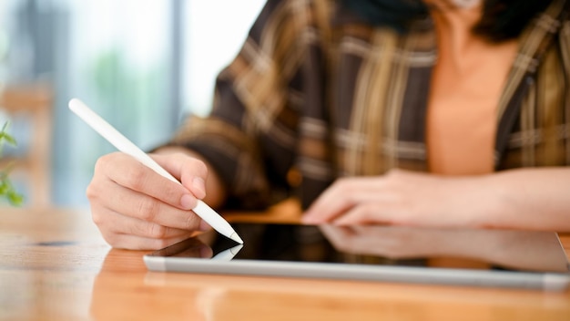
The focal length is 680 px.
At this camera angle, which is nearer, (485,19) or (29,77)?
(485,19)

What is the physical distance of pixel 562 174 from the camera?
76 cm

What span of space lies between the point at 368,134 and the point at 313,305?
709mm

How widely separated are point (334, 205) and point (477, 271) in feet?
1.32

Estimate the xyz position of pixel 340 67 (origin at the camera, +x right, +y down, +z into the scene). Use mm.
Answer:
(90, -153, 1119)

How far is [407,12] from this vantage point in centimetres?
107

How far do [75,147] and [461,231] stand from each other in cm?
417

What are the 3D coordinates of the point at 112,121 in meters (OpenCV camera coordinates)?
(-1.11, -0.25, 4.42)

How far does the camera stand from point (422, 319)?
36 centimetres

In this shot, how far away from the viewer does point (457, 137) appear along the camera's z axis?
101 cm

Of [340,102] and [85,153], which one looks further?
[85,153]

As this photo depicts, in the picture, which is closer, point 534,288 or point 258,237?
point 534,288

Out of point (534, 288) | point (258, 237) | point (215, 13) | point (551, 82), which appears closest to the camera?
point (534, 288)

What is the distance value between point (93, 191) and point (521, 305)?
38 centimetres

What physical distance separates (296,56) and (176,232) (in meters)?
0.64

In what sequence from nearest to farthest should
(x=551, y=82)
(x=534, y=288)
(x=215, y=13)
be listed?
(x=534, y=288) < (x=551, y=82) < (x=215, y=13)

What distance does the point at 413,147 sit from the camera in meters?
1.03

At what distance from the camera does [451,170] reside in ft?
3.39

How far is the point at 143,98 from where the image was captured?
172 inches

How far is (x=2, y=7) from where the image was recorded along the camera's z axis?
4.54m

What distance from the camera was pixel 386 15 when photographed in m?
1.08

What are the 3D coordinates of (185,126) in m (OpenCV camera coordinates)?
(-0.15, -0.05, 1.06)

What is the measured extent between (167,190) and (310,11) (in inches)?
27.0
